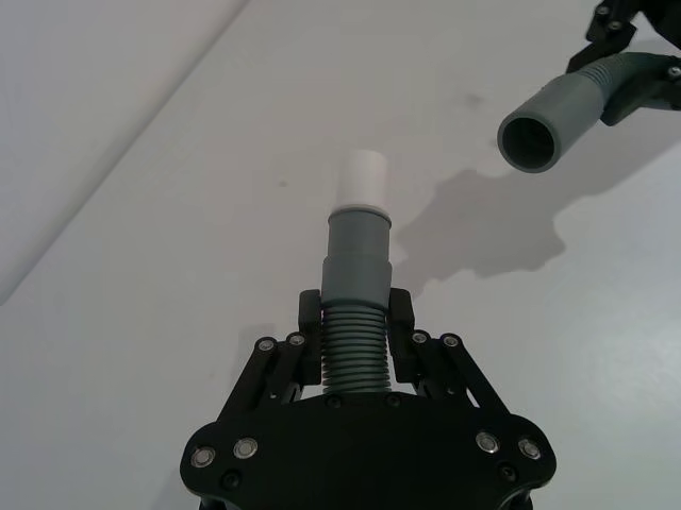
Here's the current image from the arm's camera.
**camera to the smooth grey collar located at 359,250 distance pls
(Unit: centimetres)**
15.7

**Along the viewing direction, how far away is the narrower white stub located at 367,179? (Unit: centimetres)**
17.2

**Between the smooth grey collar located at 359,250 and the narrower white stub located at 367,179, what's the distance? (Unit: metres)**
0.033

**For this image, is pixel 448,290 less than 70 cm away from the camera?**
yes

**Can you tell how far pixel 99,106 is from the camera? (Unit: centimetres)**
37.6

